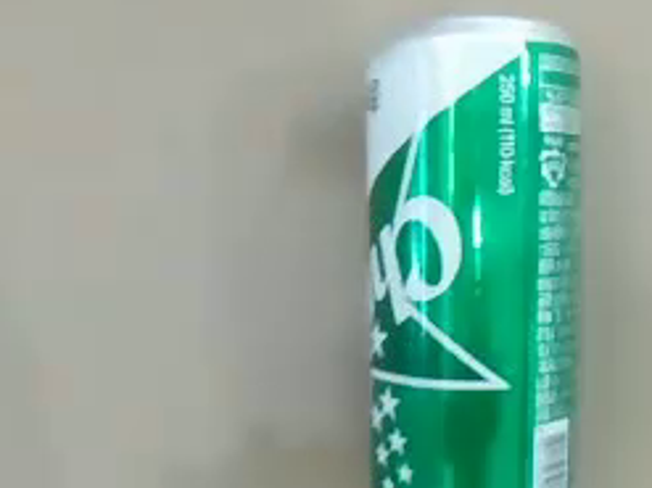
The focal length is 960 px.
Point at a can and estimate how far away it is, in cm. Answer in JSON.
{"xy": [479, 93], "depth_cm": 20.5}
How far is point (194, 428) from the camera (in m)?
0.27
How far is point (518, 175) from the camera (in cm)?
20.8
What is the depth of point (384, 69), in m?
0.21
